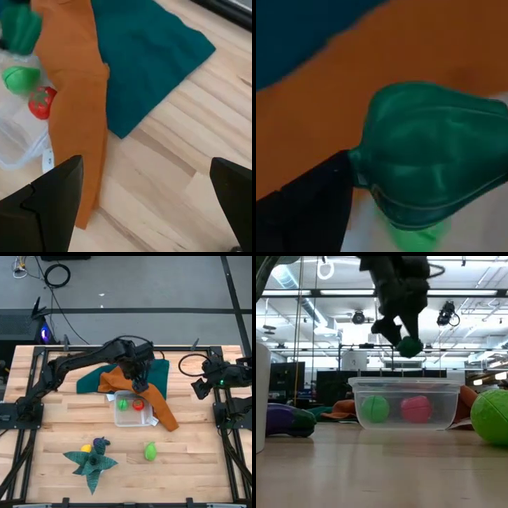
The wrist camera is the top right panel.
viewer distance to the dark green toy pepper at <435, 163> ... 86 mm
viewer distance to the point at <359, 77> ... 201 mm
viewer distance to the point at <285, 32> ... 245 mm
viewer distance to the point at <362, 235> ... 275 mm
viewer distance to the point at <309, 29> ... 246 mm
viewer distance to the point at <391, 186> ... 91 mm
